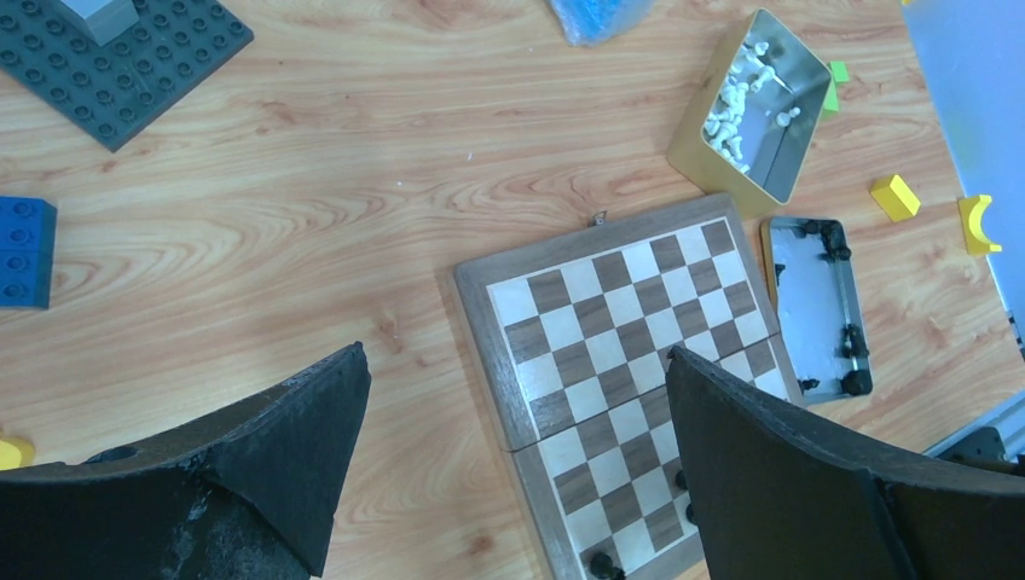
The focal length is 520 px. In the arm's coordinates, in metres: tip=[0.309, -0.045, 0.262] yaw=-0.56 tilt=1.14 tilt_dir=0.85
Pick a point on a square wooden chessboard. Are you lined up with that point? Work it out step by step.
Square wooden chessboard: pixel (582, 305)
Going straight down, the gripper lands at: (399, 388)
Offset right in the picture ~ 0.137 m
Offset up in the picture ~ 0.068 m
Picture right, in the arm's axes = (cos(yaw), sin(yaw)) = (cos(-0.56), sin(-0.56)) = (0.847, -0.531)
Picture up, in the arm's axes = (-sin(yaw), cos(yaw)) = (0.531, 0.847)
Move = offset right * picture right + offset up * picture up = 0.137 * (0.847, -0.531) + 0.068 * (0.531, 0.847) = (0.152, -0.015) m
New position = tip + move = (0.309, -0.045) + (0.152, -0.015) = (0.461, -0.060) m
Length of the move = sqrt(0.152**2 + (-0.015)**2) = 0.153 m
Lined up (within 0.02 m)? 0.153 >= 0.02, so no
